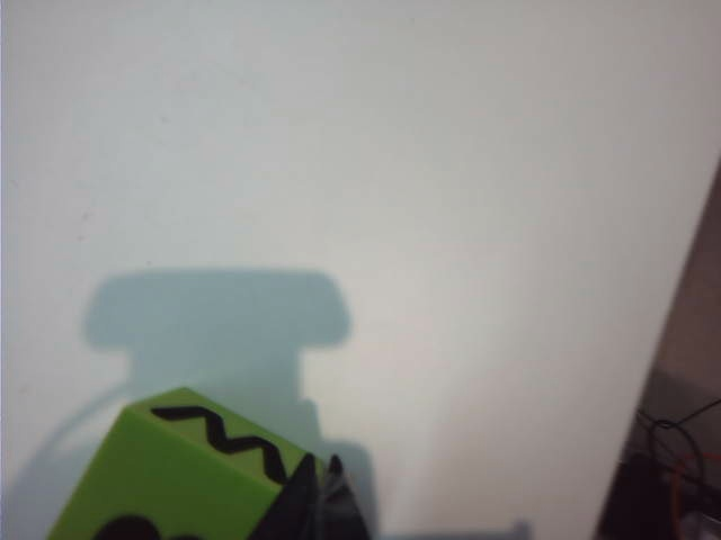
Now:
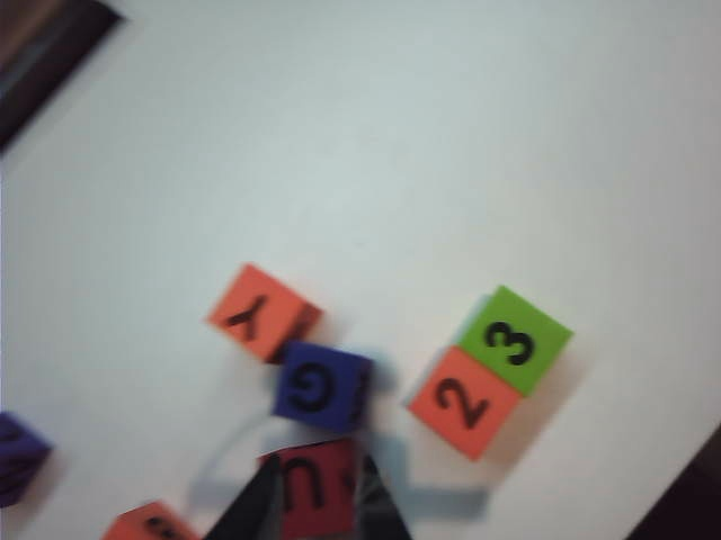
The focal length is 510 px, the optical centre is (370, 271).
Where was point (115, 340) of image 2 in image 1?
out of view
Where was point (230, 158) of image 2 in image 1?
out of view
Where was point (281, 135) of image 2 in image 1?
out of view
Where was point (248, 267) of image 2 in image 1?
out of view
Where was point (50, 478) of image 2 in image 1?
out of view
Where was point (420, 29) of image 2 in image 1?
out of view
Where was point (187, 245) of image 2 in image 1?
out of view
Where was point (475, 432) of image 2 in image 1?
out of view
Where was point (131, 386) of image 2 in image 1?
out of view
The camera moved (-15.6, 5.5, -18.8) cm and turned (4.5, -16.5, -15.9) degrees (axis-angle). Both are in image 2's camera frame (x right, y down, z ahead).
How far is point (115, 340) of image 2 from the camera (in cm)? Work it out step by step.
Same point in image 1: out of view, so can't triangulate
Estimated depth ≈ 40.4 cm
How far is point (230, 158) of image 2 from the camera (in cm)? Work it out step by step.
Same point in image 1: out of view, so can't triangulate
Estimated depth ≈ 41.6 cm
